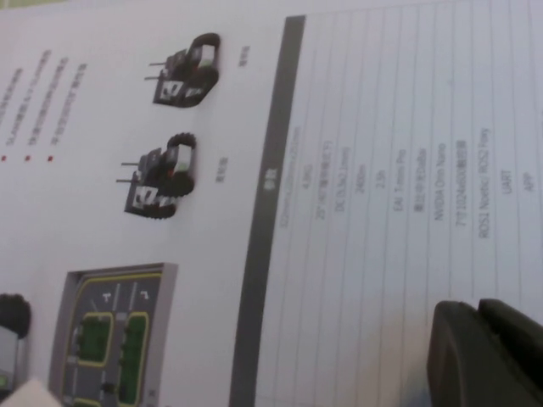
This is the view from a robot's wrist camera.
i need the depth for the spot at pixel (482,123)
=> 148 millimetres.
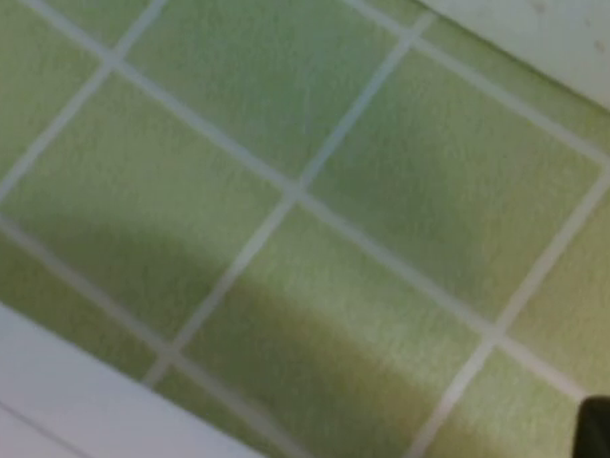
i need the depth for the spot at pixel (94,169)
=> 179 millimetres.
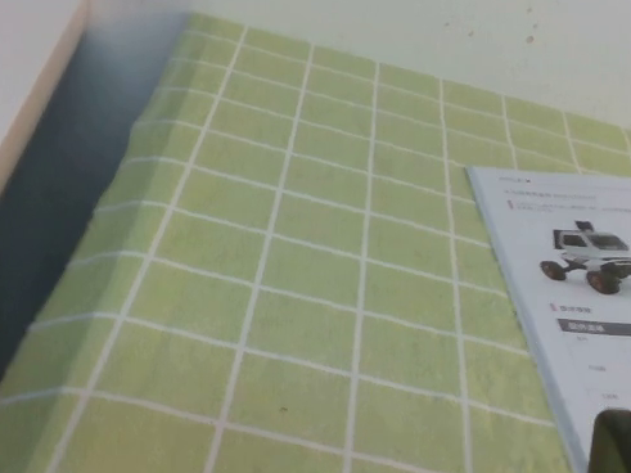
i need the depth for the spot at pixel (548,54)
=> 571 millimetres.
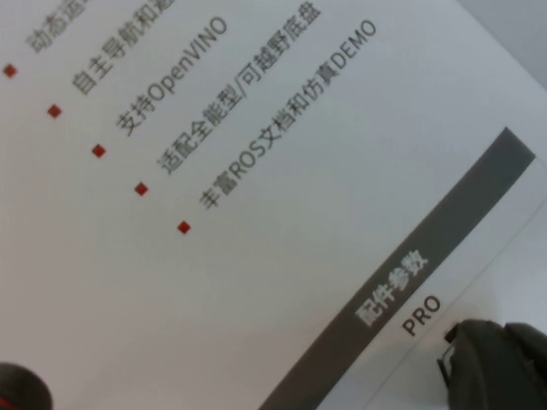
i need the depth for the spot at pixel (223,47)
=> 125 millimetres.
